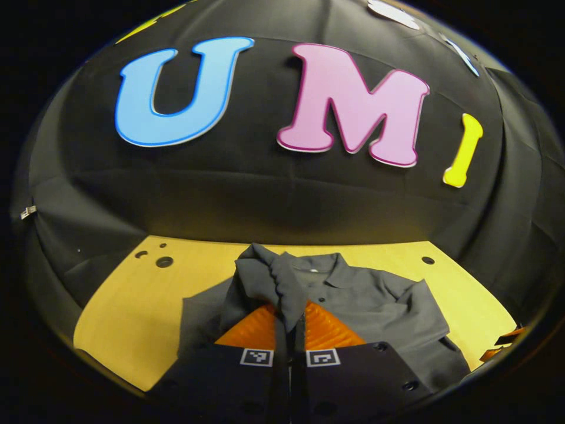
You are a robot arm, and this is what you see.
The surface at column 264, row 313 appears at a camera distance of 4.4 inches.
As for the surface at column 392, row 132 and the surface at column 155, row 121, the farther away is the surface at column 392, row 132.
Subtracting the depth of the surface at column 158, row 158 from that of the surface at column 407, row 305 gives -2.2 inches.
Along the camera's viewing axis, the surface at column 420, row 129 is 13.6 inches out.
